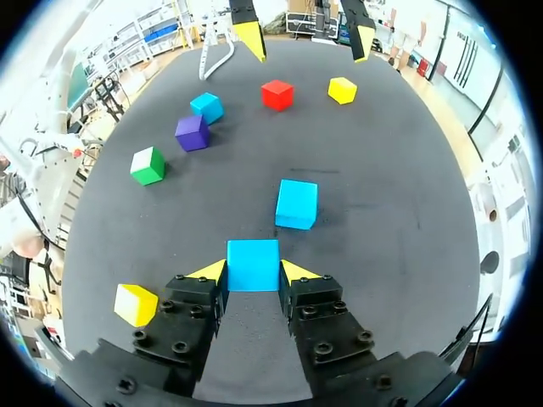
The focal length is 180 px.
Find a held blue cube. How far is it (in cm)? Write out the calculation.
Pixel: (252, 264)
Edge pixels: (227, 266), (279, 265)
Size in pixels = √((279 - 227)² + (266 - 265)²) = 52 px
True size ≈ 2.9 cm
Distance = focal length × true size / size in pixels = 180 × 2.9 / 52 = 10.0 cm
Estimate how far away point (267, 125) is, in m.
0.208
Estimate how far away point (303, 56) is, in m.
0.308
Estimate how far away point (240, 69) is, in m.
0.291
